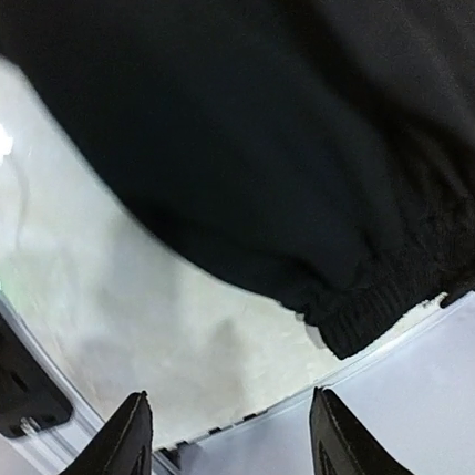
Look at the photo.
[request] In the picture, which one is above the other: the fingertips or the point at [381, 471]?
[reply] The fingertips.
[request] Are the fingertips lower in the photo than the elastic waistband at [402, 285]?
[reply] Yes.
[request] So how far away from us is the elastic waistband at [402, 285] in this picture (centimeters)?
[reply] 19.1 cm.
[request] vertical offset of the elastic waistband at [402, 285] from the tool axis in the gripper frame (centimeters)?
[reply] 2.8 cm down.
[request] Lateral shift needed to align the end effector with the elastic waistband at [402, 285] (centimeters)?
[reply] 9.6 cm right.
